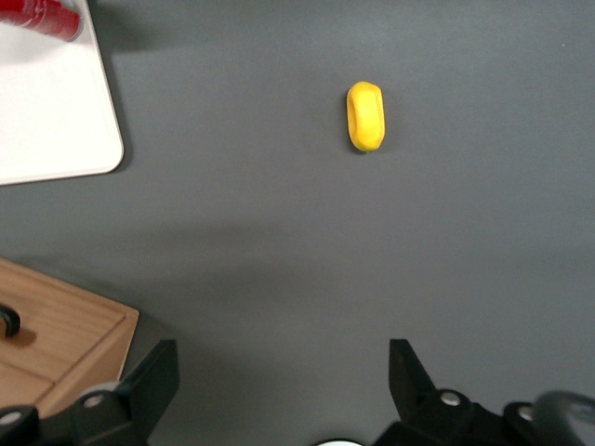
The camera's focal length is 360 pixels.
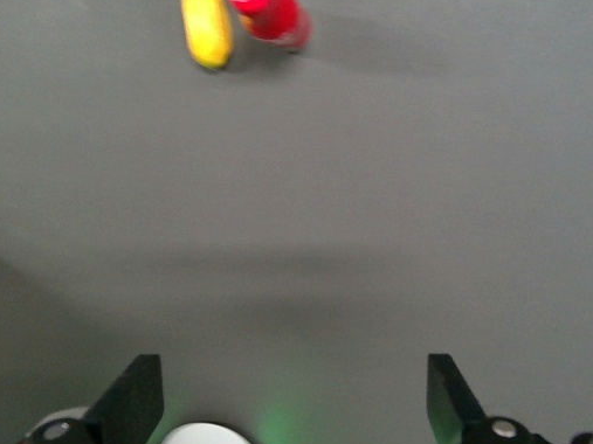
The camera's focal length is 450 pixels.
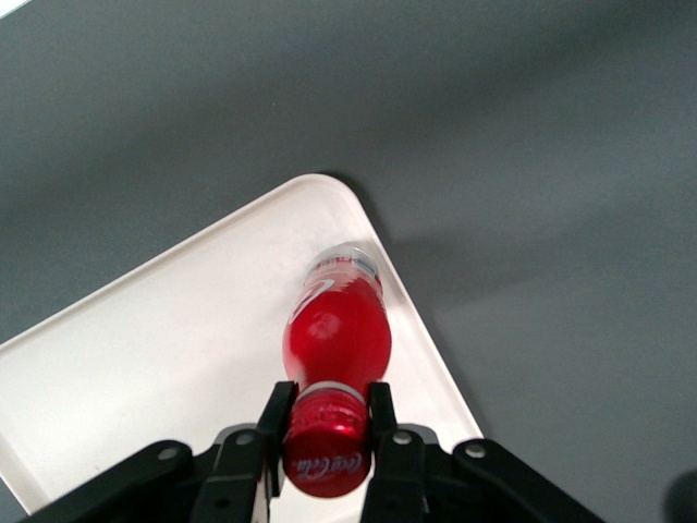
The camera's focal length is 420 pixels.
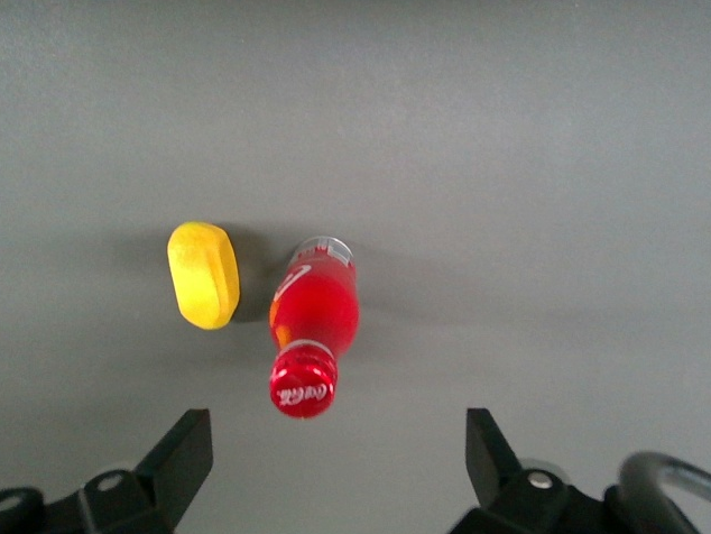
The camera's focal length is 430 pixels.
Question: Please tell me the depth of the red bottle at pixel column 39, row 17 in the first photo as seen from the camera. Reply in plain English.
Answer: It's roughly 38cm from the lens.

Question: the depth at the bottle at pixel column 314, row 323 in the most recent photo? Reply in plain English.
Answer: I'd estimate 20cm.

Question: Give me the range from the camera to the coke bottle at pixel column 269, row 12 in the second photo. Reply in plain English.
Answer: 35cm.

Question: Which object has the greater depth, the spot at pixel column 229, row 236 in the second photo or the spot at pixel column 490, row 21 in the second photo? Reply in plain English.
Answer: The spot at pixel column 229, row 236 in the second photo is farther.

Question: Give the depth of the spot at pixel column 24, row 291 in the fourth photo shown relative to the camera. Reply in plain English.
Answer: Close to 34cm.

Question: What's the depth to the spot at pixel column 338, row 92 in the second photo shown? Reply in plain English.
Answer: The spot at pixel column 338, row 92 in the second photo shown sits about 51cm away.

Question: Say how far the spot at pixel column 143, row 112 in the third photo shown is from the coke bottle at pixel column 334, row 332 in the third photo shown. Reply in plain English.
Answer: About 23cm.

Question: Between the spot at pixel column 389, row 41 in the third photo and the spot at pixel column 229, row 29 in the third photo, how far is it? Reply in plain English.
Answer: About 11cm.

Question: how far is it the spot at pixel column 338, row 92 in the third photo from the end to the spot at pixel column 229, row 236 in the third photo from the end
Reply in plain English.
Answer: My estimate is 22cm.

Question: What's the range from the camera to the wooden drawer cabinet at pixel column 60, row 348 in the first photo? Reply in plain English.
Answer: That's 44cm.

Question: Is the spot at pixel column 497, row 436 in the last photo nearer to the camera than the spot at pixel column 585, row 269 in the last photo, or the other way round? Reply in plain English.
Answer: The spot at pixel column 497, row 436 in the last photo is nearer.

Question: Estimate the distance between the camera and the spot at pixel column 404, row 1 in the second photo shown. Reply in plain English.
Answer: It's roughly 47cm from the lens.

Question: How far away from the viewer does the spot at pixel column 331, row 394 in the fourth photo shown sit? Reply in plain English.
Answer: Looks like 18cm.

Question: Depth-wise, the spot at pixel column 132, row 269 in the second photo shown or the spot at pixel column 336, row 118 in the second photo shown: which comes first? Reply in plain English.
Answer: The spot at pixel column 336, row 118 in the second photo shown.

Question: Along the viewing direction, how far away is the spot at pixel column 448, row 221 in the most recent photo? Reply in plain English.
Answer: The depth is 34cm.

